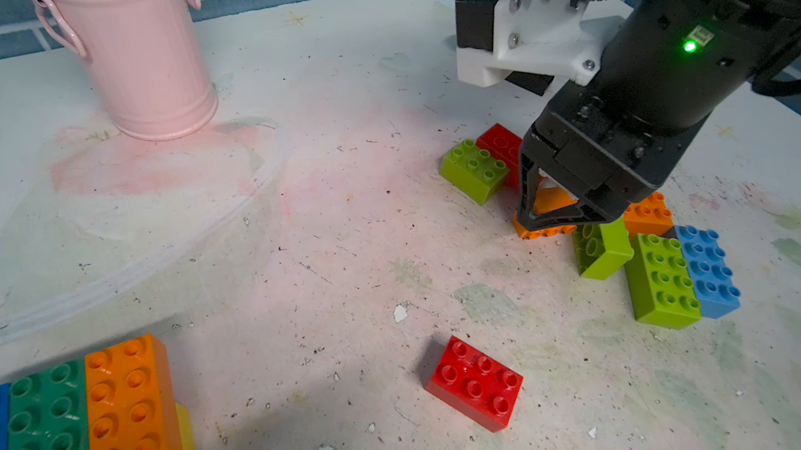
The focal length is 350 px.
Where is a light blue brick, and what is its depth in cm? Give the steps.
Location: (707, 270)
Edge pixels: (696, 228), (725, 315)
Span in the image = √((725 - 696)² + (315 - 228)²) = 92 px
Physical span ≈ 6.4 cm
Depth = focal length · physical span / span in the image = 350 · 6.4 / 92 = 24.3 cm
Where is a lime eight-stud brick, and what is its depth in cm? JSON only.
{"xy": [662, 278], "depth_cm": 24.6}
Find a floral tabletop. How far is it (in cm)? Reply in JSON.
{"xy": [319, 244], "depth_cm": 26.4}
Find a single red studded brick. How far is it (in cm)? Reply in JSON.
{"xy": [475, 382], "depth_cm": 20.0}
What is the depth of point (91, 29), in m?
0.234
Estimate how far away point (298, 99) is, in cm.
34.3
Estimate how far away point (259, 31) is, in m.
0.395
